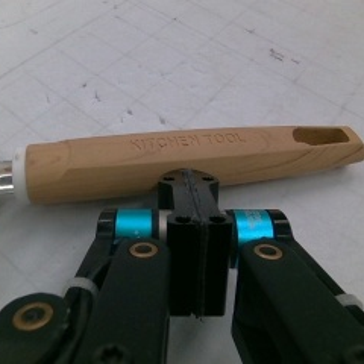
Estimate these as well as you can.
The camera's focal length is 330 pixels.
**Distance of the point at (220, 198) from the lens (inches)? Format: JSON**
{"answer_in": 4.5}

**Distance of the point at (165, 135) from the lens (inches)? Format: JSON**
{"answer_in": 3.9}

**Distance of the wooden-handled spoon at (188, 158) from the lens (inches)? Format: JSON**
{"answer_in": 3.8}

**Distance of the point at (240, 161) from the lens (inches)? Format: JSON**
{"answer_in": 4.0}

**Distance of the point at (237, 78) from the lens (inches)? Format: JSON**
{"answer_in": 6.2}

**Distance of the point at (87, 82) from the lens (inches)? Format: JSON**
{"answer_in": 5.7}

